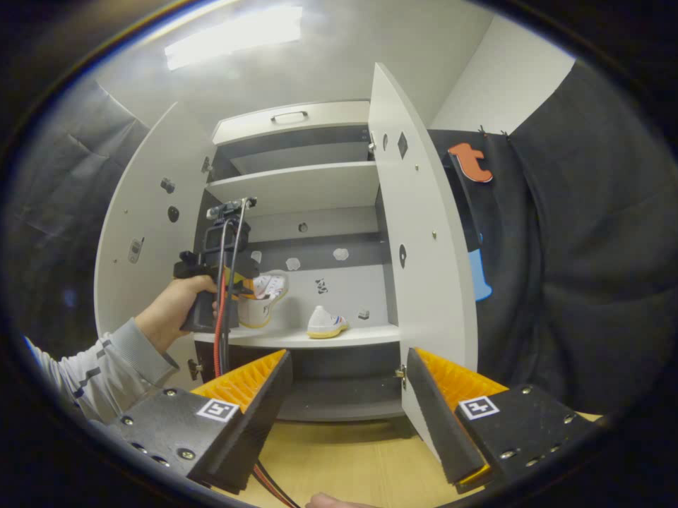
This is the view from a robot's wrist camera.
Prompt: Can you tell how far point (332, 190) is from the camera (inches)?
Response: 26.2

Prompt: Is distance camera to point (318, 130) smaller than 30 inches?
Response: yes

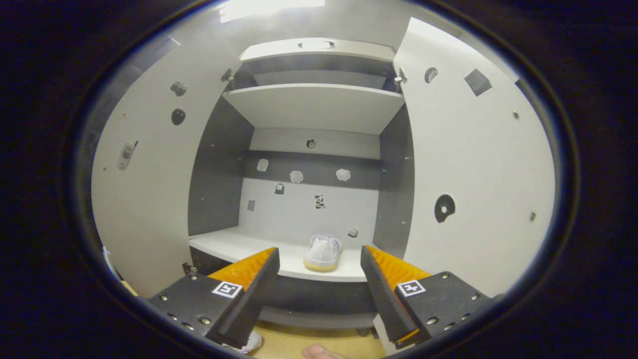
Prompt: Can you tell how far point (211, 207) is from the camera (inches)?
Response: 15.0

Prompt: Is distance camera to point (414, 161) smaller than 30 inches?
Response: yes

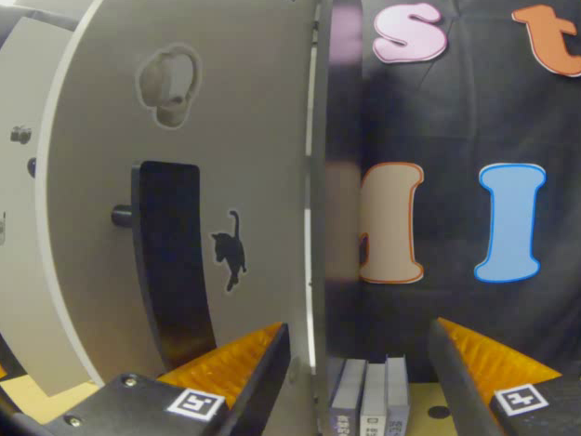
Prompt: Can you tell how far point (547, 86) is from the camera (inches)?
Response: 7.4

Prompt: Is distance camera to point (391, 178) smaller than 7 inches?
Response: no

